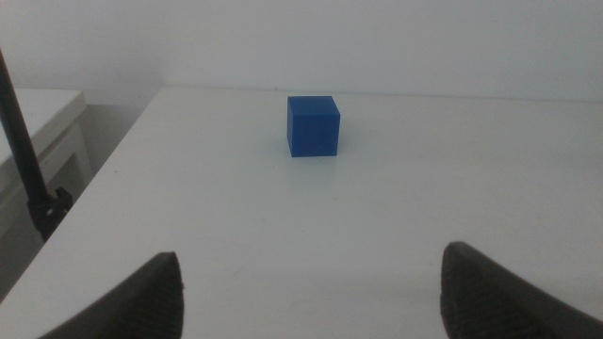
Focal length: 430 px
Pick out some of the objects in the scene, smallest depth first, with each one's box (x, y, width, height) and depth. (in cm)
- blue cube: [287, 96, 53, 61]; 44.5 cm
- black metal pole: [0, 49, 73, 193]; 46.6 cm
- white cabinet: [0, 89, 92, 147]; 53.1 cm

